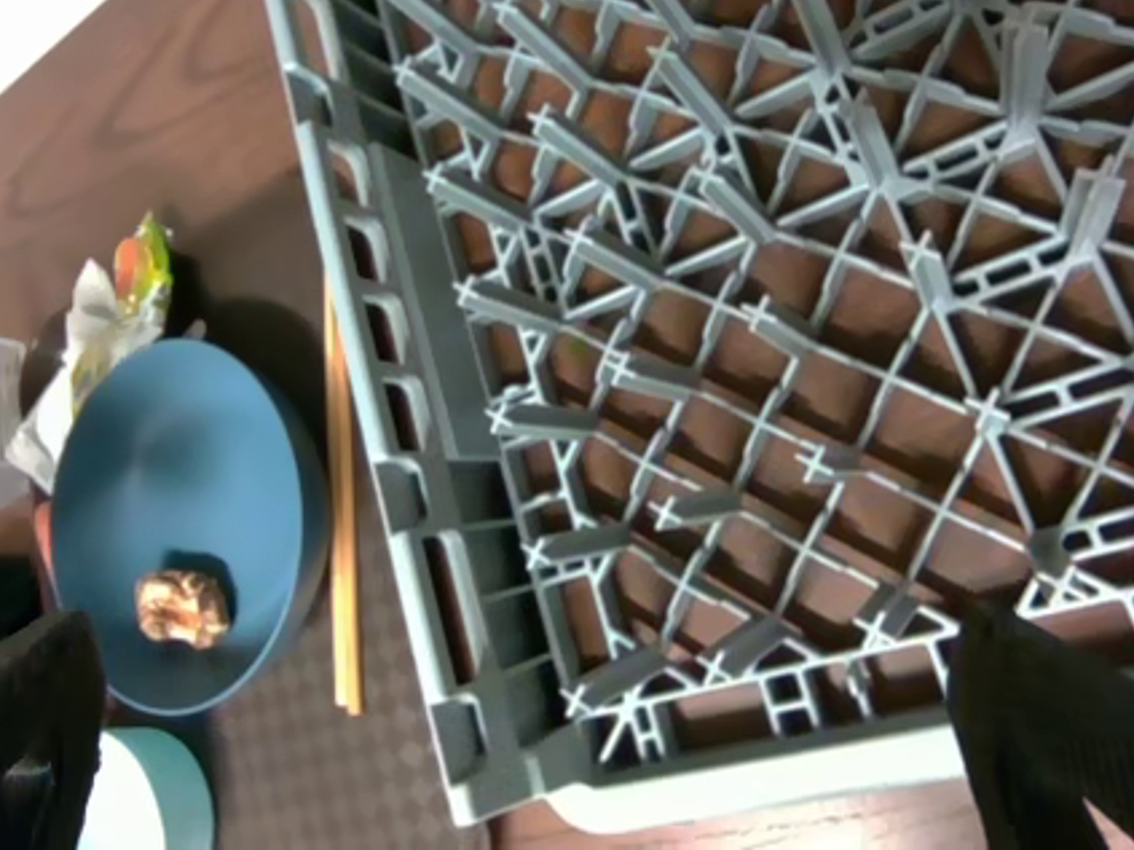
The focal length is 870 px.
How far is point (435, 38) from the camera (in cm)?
47.2
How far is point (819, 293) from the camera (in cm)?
36.6
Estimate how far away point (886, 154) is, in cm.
31.2
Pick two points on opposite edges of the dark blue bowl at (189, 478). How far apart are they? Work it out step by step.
Real size ≈ 20.0 cm
Opposite edges: (189, 341), (189, 711)
Size in pixels = 711 − 341 = 370 px
